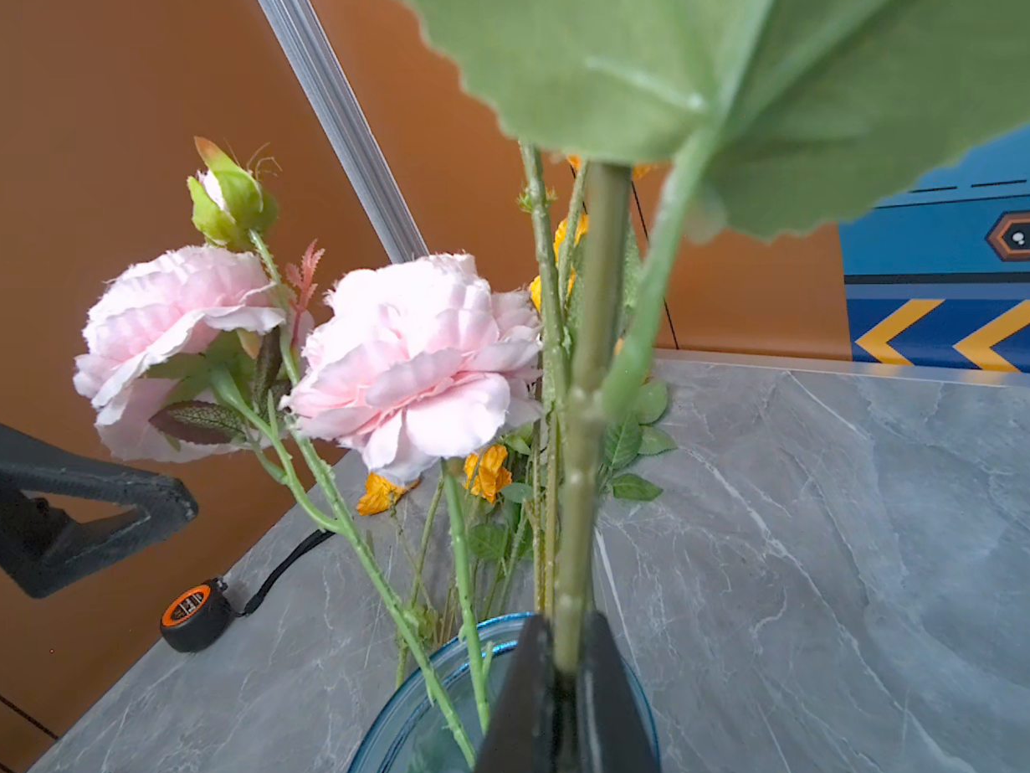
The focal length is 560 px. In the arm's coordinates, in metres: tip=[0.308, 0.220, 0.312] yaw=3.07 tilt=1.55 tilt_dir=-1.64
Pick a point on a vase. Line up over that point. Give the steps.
Vase: at (409, 772)
Where the gripper would land: below the picture
Gap right in the picture ~ -0.086 m
Gap up in the picture ~ 0.038 m
Picture right, in the arm's axes = (cos(yaw), sin(yaw)) = (cos(3.07), sin(3.07)) = (-0.997, 0.072)
Picture up, in the arm's axes = (-sin(yaw), cos(yaw)) = (-0.072, -0.997)
Move = gap right * picture right + gap up * picture up = -0.086 * (-0.997, 0.072) + 0.038 * (-0.072, -0.997) = (0.083, -0.044) m
New position = tip + move = (0.308, 0.220) + (0.083, -0.044) = (0.391, 0.176) m
Length of the move = sqrt(0.083**2 + (-0.044)**2) = 0.094 m
Already lined up (within 0.02 m)? 0.094 >= 0.02, so no
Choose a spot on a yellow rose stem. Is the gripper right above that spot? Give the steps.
Yellow rose stem: at (554, 361)
Where the gripper would land: below the picture
Gap right in the picture ~ -0.002 m
Gap up in the picture ~ 0.084 m
Picture right, in the arm's axes = (cos(yaw), sin(yaw)) = (cos(3.07), sin(3.07)) = (-0.997, 0.072)
Picture up, in the arm's axes = (-sin(yaw), cos(yaw)) = (-0.072, -0.997)
Move = gap right * picture right + gap up * picture up = -0.002 * (-0.997, 0.072) + 0.084 * (-0.072, -0.997) = (-0.004, -0.084) m
New position = tip + move = (0.308, 0.220) + (-0.004, -0.084) = (0.304, 0.136) m
Length of the move = sqrt((-0.004)**2 + (-0.084)**2) = 0.084 m
Lined up (within 0.02 m)? 0.084 >= 0.02, so no
